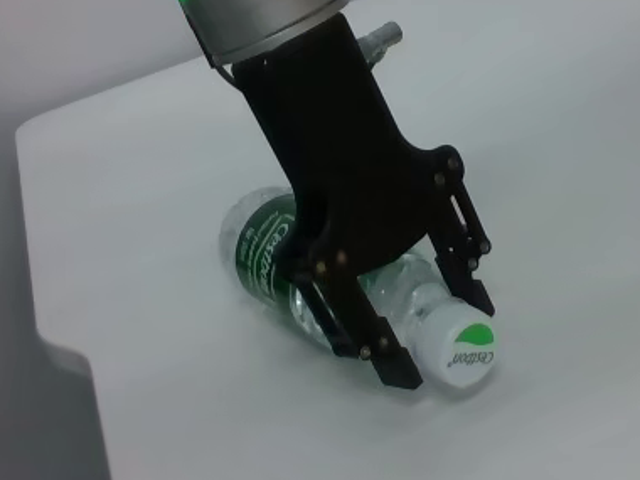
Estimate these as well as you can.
How wide is the white cap at <453, 354> from the gripper's point of view? -> 3.5 cm.
